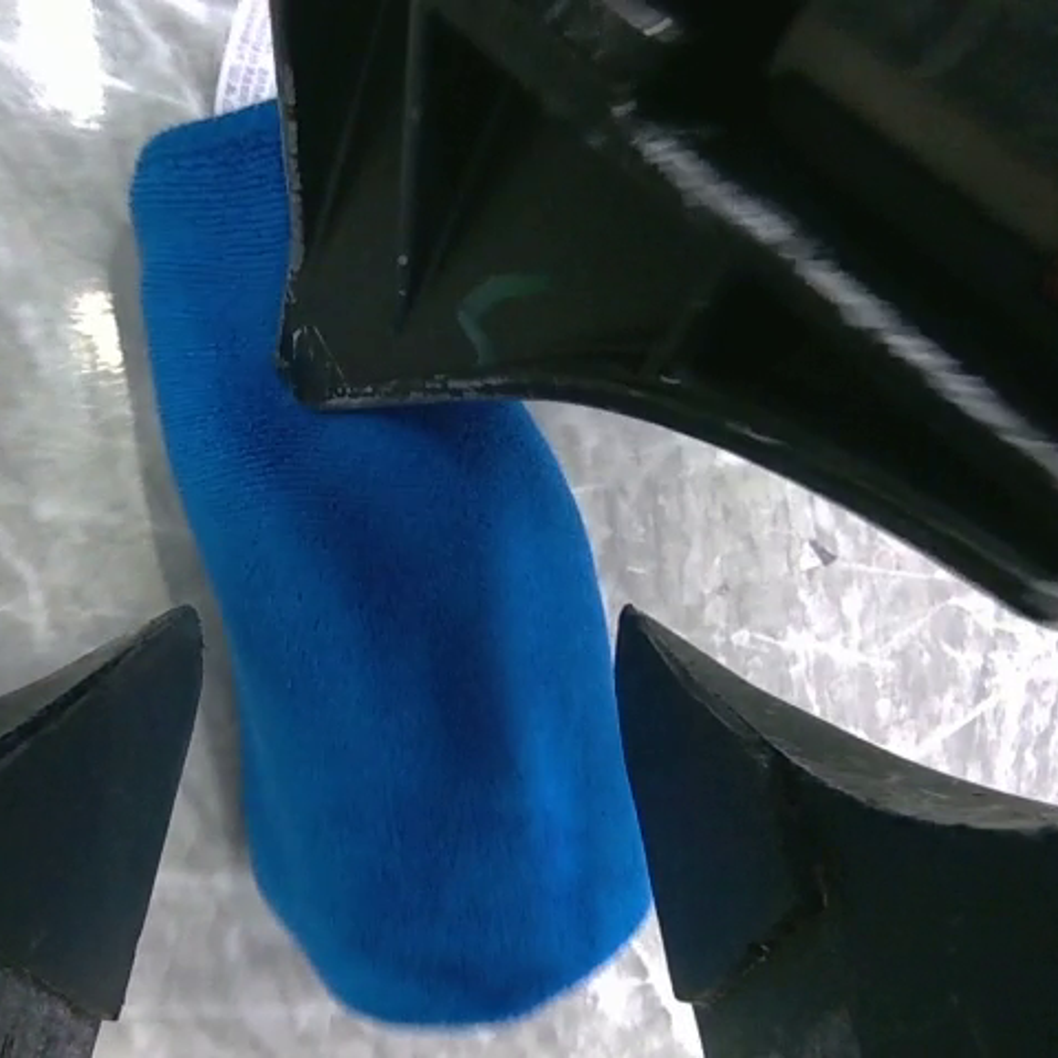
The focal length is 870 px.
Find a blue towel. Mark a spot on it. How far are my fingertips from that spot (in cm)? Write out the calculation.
Where the fingertips would meet: pixel (403, 632), depth: about 14.9 cm
Blue towel: pixel (448, 860), depth: about 14.8 cm
Forward = object depth - fingertip depth = 14.8 - 14.9 = -0.1 cm
Right of the fingertips: about 0.8 cm
Down from the fingertips: about 3.9 cm
Straight-line distance = sqrt(forward^2 + right^2 + down^2) = sqrt((-0.1)^2 + 0.8^2 + 3.9^2) = 4.0 cm
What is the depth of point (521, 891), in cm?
14.9
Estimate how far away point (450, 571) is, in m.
0.145
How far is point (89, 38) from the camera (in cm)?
16.1
